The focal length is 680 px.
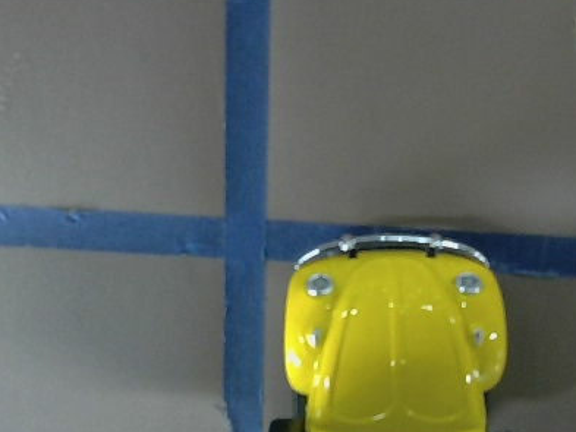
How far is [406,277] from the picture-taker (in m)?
0.142

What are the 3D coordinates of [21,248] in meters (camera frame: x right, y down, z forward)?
(-0.064, 0.008, 0.170)

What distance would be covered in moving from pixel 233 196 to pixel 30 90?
53 millimetres

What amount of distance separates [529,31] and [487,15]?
0.034 ft

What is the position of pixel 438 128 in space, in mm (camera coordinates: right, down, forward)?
(35, -20, 154)

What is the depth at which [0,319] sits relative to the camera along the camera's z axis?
6.87 inches

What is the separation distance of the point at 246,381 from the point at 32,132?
79 mm

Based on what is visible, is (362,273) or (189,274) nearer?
(362,273)

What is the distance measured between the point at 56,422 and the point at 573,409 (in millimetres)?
131

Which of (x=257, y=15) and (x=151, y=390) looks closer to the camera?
(x=257, y=15)

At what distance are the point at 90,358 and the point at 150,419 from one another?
0.071 feet

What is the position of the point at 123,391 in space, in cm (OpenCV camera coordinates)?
(-4.1, 4.4, 17.5)

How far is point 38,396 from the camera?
0.178m

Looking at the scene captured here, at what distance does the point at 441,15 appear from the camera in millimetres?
149

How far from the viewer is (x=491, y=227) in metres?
0.157

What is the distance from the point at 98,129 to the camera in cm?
16.2

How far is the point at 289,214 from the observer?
161 mm

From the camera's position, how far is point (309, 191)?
160mm

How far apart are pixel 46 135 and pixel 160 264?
0.040m

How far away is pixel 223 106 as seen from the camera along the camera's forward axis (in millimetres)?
158
